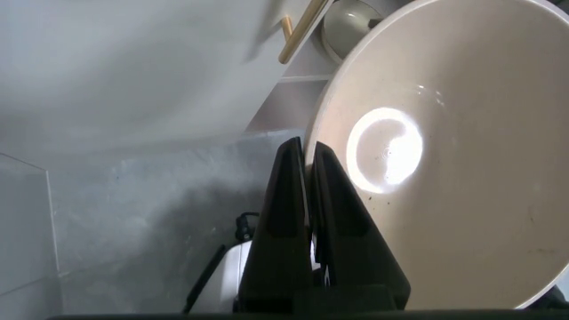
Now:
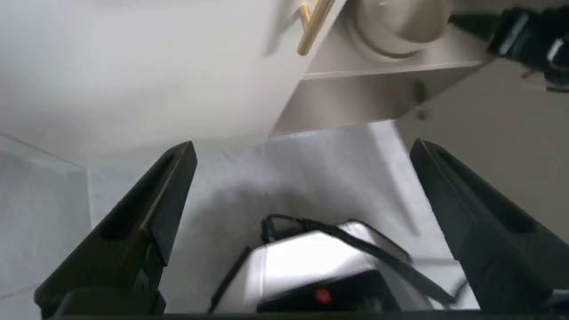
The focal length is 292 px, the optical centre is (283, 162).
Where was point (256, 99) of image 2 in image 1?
[233, 101]
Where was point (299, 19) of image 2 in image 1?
[280, 29]
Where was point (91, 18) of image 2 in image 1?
[77, 22]
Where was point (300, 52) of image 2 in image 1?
[281, 61]
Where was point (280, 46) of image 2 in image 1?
[261, 53]
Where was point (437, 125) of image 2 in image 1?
hidden
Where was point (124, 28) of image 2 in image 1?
[110, 32]
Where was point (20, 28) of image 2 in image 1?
out of view
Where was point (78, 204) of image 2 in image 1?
[38, 207]
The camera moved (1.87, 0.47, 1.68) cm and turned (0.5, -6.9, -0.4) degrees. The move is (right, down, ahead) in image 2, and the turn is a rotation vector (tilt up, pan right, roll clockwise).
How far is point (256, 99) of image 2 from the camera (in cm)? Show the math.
In image 1: (233, 101)
Lens distortion: small
With the camera's turn undone = (233, 101) rotated by (-0.5, 6.9, 0.4) degrees = (269, 104)
Parallax in x = 269 - 256 = 13 px
Pixels from centre = 269 - 283 = -14 px
Depth = (focal length · move right - pixels from centre · move ahead) / parallax = (292 · 1.87 - (-14) · 1.68) / 13 = (546.04 - (-23.52)) / 13 = 569.56 / 13 = 43.8 cm
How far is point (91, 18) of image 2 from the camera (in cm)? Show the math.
In image 1: (77, 22)
Lens distortion: small
With the camera's turn undone = (77, 22) rotated by (-0.5, 6.9, 0.4) degrees = (127, 34)
Parallax in x = 127 - 91 = 36 px
Pixels from centre = 127 - 283 = -156 px
Depth = (focal length · move right - pixels from centre · move ahead) / parallax = (292 · 1.87 - (-156) · 1.68) / 36 = (546.04 - (-262.08)) / 36 = 808.12 / 36 = 22.4 cm
